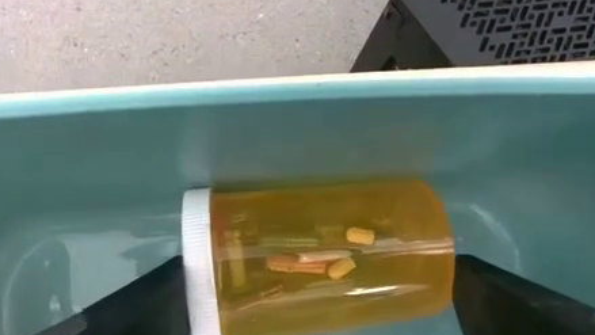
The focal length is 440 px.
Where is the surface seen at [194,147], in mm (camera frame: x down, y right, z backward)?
(-4, -20, -85)

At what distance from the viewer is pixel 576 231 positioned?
0.12 meters

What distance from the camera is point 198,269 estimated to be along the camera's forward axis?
9.8 cm

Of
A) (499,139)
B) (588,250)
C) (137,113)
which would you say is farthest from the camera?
(588,250)

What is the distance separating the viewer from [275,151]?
0.296ft

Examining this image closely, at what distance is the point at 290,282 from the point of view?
104 mm

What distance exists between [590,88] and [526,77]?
1.1 cm

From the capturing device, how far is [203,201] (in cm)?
10.8

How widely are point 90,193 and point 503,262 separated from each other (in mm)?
129

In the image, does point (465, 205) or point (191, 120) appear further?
point (465, 205)

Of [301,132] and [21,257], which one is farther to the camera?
[21,257]

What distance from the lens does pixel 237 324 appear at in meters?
0.10

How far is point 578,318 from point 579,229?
0.06 meters

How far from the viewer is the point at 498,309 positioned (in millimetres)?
86

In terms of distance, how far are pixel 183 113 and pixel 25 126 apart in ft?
0.09

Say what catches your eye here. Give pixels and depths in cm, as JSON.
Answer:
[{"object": "teal bin", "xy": [254, 102], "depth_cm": 6.7}]

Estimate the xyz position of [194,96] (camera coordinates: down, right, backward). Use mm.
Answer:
(-10, -15, -66)

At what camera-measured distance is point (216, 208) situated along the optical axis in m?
0.11
